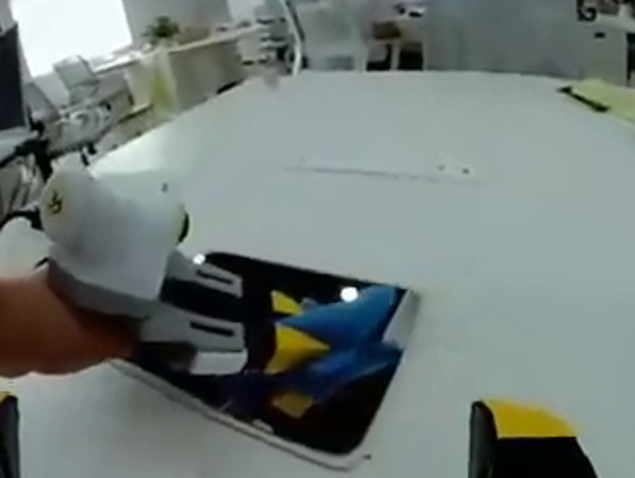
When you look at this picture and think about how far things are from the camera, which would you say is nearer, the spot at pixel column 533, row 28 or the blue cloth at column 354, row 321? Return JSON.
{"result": "blue cloth at column 354, row 321"}
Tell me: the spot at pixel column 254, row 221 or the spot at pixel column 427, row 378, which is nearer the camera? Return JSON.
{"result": "spot at pixel column 427, row 378"}
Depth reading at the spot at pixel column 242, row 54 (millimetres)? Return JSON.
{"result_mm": 4683}
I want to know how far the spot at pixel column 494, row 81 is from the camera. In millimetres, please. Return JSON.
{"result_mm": 855}
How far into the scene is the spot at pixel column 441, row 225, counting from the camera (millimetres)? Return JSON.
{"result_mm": 418}
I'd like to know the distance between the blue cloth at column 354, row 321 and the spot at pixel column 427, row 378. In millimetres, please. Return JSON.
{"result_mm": 66}
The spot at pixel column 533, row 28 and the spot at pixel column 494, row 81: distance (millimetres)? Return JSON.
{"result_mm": 258}
